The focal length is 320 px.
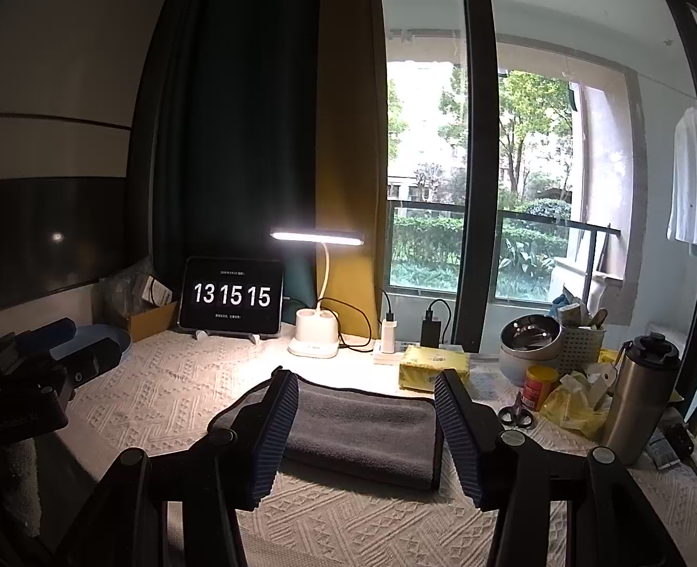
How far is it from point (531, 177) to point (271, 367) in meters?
2.387

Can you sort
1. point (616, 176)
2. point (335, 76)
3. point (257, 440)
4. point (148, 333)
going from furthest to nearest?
point (616, 176) > point (148, 333) > point (335, 76) > point (257, 440)

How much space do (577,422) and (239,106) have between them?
0.918 metres

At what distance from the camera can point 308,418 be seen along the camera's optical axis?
0.420 m

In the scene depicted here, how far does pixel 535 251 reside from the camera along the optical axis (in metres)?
2.105

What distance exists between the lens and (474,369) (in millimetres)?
598

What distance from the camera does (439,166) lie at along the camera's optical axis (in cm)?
125.5

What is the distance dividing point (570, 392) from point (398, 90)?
1248 millimetres

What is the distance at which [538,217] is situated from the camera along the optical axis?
2.020 m

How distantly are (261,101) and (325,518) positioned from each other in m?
0.777

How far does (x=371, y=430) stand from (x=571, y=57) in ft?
8.487

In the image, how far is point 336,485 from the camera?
30.9 centimetres

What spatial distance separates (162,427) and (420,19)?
1691mm

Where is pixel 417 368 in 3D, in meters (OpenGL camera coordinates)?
(0.115, -0.142, -0.516)

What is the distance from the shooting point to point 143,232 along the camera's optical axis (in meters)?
0.714

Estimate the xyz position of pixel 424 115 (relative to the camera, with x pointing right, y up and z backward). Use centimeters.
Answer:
(30.7, 70.5, -118.6)

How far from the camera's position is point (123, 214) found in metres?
0.645

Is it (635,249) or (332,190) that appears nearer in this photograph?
(332,190)

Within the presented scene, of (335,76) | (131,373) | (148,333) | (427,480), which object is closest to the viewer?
(427,480)

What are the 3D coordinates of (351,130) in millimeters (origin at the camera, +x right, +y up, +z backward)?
(4, 301, -585)

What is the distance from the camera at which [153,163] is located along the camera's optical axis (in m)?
0.695

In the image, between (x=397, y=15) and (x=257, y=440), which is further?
(x=397, y=15)

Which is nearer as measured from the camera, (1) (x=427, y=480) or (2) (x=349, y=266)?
(1) (x=427, y=480)
